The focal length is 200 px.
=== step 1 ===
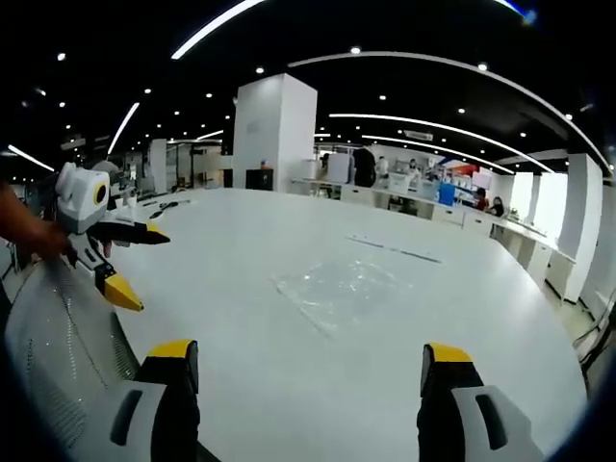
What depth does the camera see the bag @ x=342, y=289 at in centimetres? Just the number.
36
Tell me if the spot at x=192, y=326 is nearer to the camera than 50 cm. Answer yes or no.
Yes
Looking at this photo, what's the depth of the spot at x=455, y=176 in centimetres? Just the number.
505
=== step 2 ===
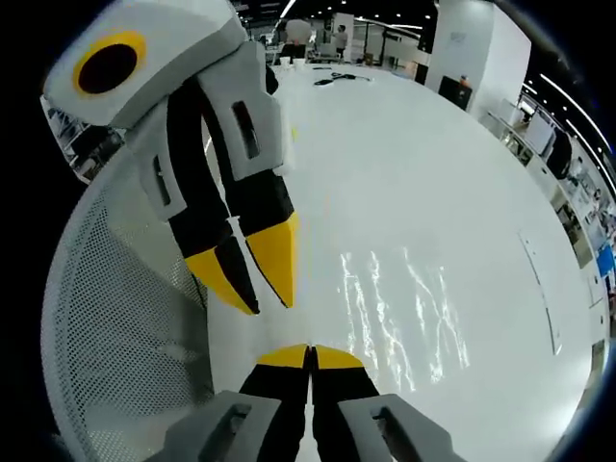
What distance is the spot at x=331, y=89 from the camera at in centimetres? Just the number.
58
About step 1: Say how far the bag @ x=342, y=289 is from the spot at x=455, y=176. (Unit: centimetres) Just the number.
705
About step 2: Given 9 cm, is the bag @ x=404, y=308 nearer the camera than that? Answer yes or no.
No
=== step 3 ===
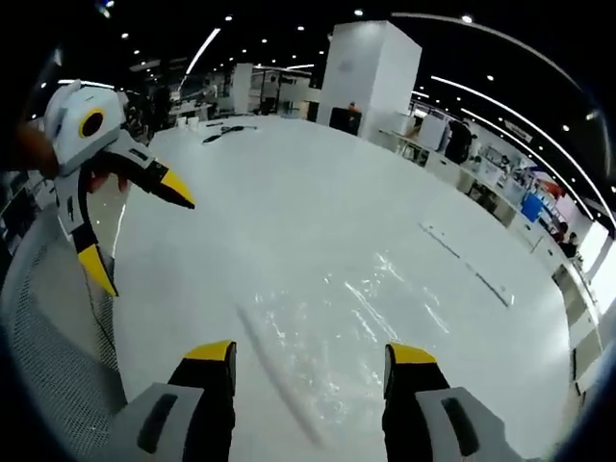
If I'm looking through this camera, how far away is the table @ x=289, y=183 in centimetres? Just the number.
46
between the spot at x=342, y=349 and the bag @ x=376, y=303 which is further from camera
bag @ x=376, y=303
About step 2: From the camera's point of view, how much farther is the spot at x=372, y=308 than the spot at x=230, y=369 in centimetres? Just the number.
4
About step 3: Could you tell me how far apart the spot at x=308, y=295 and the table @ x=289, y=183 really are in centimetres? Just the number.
30
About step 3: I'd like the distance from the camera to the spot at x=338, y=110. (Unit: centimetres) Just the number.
215
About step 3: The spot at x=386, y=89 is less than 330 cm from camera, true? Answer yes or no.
Yes
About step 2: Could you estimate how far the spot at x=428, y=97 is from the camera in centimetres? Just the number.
71
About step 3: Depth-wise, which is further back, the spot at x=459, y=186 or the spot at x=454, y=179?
spot at x=459, y=186
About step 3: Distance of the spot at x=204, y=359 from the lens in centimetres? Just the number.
8
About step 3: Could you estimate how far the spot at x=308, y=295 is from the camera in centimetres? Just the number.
24
